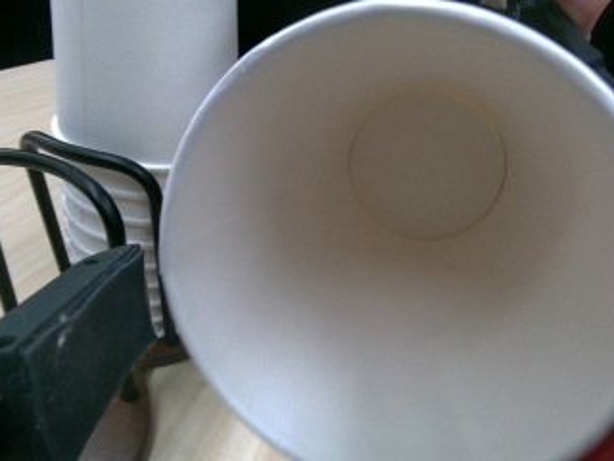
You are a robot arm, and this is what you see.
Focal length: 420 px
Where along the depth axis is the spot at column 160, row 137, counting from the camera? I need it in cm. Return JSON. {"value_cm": 17.3}
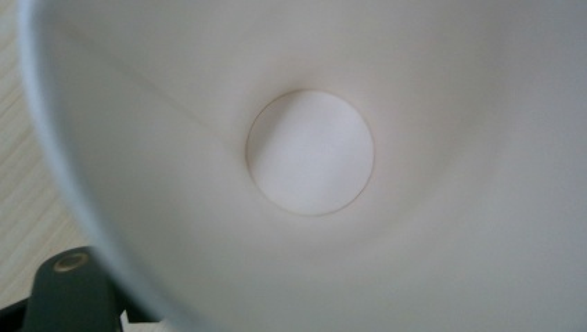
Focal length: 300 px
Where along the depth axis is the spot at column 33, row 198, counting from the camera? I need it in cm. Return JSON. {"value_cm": 13.6}
